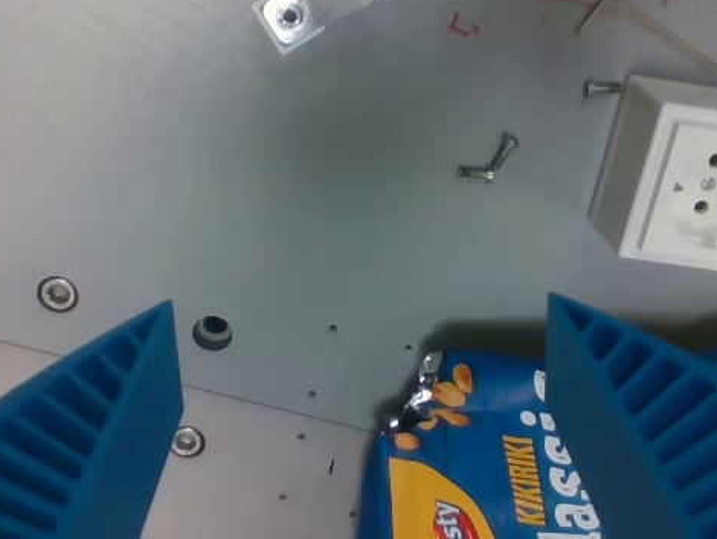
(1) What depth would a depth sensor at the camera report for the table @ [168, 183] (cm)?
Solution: 39.4
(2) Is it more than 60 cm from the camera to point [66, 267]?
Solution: no
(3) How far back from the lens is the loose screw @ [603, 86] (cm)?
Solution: 37.8
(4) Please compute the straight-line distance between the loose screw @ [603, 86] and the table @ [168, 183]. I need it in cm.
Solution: 18.5
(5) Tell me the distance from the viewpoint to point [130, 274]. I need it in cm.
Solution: 41.1
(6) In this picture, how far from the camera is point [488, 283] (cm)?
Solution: 41.5
